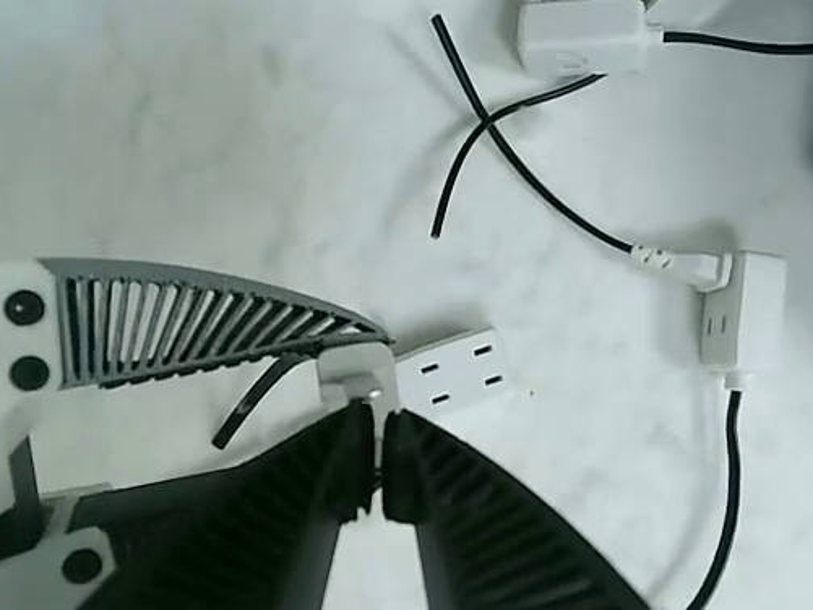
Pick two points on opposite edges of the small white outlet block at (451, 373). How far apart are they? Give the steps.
True span ≈ 2.7 cm
Edges: (439, 341), (463, 405)
Apparent span = √((463 - 439)² + (405 - 341)²) = 68 px
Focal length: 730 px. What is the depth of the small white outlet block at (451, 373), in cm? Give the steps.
Distance from the camera = focal length × true span / apparent span = 730 × 2.7 / 68 = 29.0 cm
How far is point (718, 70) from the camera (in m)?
0.33
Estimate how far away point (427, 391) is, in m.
0.29
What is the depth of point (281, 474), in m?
0.10
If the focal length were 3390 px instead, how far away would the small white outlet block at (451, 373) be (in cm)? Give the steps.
Distance from the camera = focal length × true span / apparent span = 3390 × 2.7 / 68 = 134.6 cm
